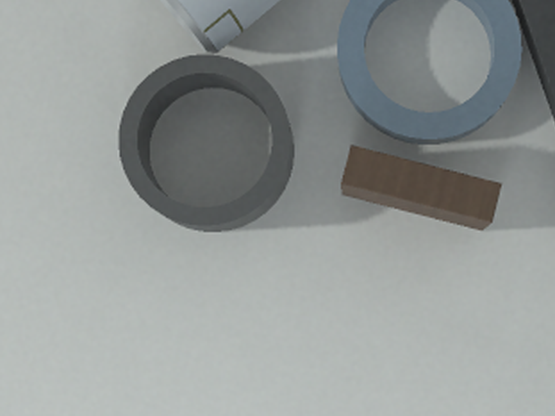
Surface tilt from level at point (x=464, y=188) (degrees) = 0
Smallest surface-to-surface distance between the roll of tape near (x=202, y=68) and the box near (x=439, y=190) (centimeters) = 3.2
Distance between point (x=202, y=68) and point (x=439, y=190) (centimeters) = 15.1
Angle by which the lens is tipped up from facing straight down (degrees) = 6
